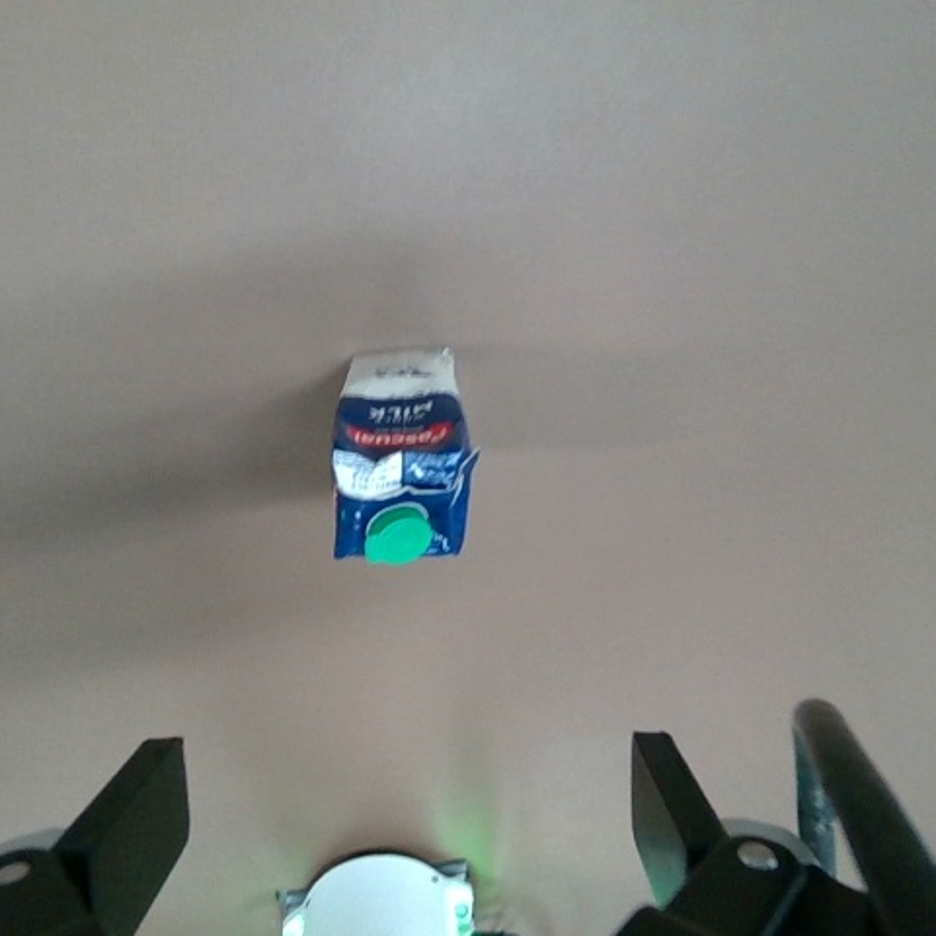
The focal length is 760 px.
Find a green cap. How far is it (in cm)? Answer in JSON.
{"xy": [400, 535], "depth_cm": 37.5}
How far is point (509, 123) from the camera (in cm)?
49.6
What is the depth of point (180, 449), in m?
0.556
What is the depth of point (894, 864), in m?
0.097
